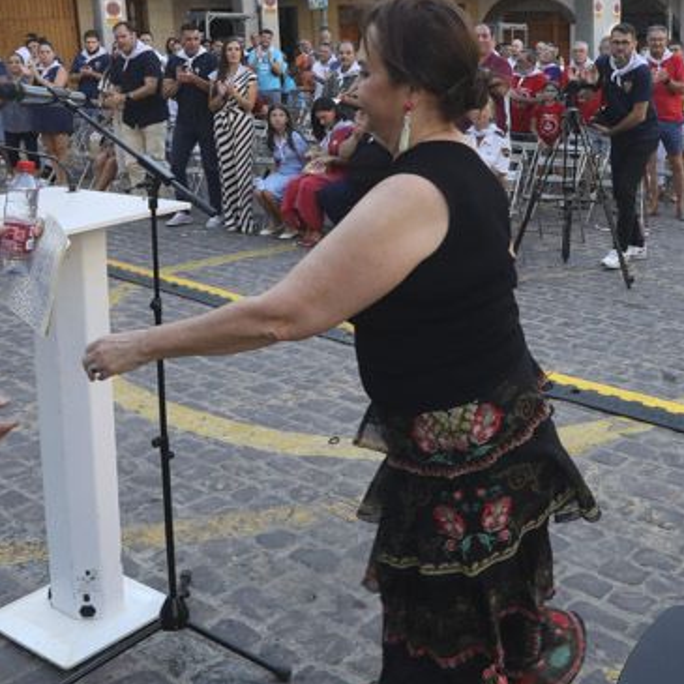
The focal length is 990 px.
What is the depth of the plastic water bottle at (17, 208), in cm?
257.6
